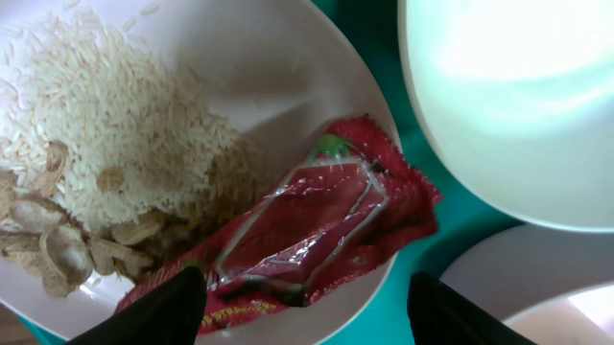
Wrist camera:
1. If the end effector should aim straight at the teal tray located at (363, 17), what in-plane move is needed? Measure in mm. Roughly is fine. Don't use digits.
right by twenty millimetres, then up by seventy-three millimetres
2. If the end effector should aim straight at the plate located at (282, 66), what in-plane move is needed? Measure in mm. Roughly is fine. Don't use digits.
left by eight millimetres, then up by fifty-eight millimetres
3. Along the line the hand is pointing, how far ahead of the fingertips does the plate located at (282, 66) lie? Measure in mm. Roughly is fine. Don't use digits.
forty-four millimetres
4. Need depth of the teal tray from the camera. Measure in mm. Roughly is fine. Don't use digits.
one hundred six millimetres
